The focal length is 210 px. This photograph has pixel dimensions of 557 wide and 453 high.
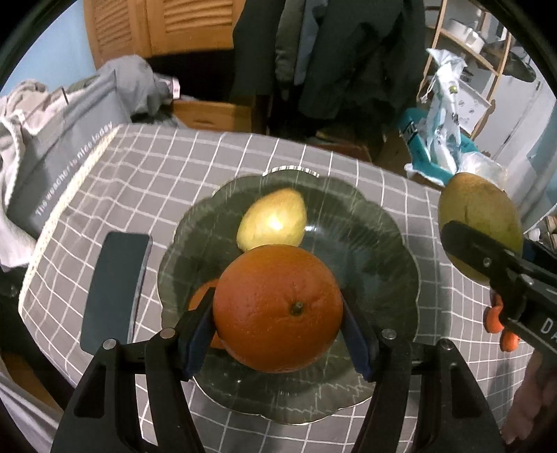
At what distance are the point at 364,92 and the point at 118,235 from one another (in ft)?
2.004

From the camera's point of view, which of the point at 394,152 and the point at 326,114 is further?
the point at 394,152

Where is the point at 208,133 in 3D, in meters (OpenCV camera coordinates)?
(-0.104, -0.154, 0.286)

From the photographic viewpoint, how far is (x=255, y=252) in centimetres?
9.8

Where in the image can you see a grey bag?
[52,157]

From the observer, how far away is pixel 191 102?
0.614m

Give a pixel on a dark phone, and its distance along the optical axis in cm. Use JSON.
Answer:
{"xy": [115, 286], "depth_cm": 18.5}

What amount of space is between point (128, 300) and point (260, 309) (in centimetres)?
18.9

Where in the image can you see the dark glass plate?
(383, 251)

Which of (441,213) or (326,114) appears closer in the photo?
(441,213)

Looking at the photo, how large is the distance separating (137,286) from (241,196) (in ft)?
0.501

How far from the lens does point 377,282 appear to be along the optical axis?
0.675ft

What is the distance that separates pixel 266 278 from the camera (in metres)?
0.084

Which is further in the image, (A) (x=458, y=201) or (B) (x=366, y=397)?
(B) (x=366, y=397)

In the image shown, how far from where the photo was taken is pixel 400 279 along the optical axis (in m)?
0.186

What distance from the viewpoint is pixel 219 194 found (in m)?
0.210

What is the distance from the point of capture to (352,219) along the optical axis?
0.227m

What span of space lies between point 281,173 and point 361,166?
13.2 cm

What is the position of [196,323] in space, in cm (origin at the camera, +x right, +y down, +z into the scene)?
(-3.3, 3.7, 7.8)

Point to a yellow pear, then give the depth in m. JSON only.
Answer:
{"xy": [273, 220], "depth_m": 0.188}

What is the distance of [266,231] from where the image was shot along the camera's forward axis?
18.7 centimetres
